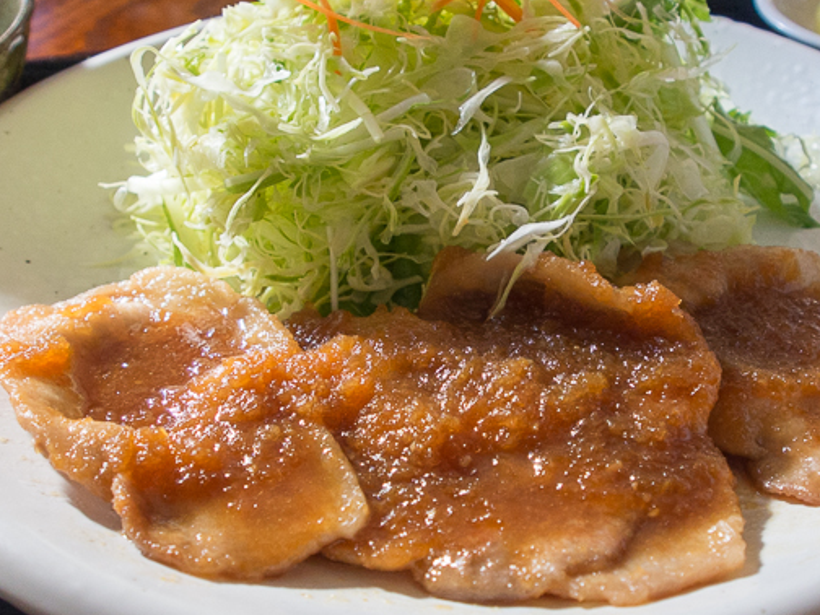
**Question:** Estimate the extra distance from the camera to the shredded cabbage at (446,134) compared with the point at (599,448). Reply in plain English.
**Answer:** The shredded cabbage at (446,134) sits 50 millimeters further back.

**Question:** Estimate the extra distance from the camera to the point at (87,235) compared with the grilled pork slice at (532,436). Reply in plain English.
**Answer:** The point at (87,235) sits 73 millimeters further back.

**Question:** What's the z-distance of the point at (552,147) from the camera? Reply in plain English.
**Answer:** Looks like 242 millimeters.

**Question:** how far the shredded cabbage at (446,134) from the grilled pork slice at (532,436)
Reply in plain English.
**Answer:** roughly 78 millimeters

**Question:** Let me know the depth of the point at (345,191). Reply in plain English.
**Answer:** Around 242 millimeters.

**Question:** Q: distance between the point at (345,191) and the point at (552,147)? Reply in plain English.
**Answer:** That's roughly 45 millimeters.

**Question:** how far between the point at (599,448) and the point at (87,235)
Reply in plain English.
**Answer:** roughly 136 millimeters

